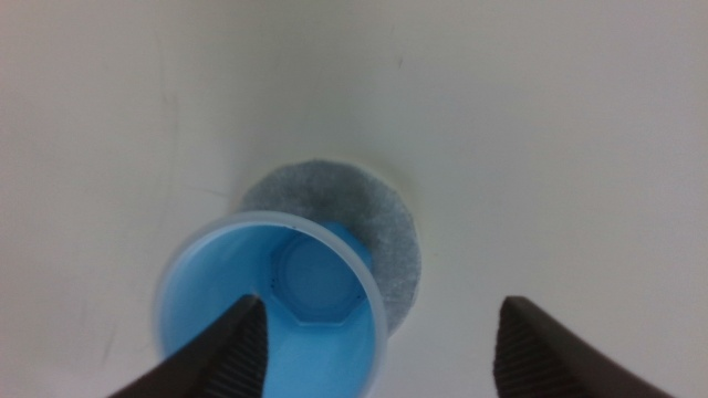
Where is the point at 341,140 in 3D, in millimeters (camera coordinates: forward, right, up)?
(215, -6, 24)

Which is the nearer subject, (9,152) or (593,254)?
(593,254)

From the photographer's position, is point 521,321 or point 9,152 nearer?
point 521,321

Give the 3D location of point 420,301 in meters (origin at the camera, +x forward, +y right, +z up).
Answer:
(0.232, 0.031, -0.048)

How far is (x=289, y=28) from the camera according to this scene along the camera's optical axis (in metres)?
0.214

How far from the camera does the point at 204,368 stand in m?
0.083

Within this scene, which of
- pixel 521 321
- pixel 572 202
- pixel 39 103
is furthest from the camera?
pixel 39 103

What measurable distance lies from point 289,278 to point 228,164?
2.28 inches

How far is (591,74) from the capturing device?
201 millimetres

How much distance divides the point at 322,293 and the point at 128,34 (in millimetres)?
145

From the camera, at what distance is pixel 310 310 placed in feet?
0.740

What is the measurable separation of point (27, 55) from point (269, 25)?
0.121m

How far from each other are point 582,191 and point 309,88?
0.125 metres

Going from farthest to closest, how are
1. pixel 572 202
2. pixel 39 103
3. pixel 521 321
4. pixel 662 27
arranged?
pixel 39 103, pixel 572 202, pixel 662 27, pixel 521 321

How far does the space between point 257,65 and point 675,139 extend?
0.179 m

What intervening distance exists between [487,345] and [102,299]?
0.602ft

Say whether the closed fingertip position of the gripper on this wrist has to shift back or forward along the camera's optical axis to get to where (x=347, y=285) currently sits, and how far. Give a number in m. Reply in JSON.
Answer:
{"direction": "forward", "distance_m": 0.104}

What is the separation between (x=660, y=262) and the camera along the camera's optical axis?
22.1cm

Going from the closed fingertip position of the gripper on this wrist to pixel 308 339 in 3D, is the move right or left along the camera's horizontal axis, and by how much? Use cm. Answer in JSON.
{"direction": "left", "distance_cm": 2.7}

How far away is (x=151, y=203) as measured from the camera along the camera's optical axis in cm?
23.4

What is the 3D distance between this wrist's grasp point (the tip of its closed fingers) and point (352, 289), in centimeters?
10.6

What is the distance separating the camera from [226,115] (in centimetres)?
22.3

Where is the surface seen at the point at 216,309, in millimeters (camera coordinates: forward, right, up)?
(225, -62, -50)

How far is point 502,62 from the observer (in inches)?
7.92

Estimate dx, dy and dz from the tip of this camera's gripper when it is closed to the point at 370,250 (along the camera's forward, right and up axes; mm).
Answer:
(100, 0, 9)

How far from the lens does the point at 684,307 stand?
0.224 m
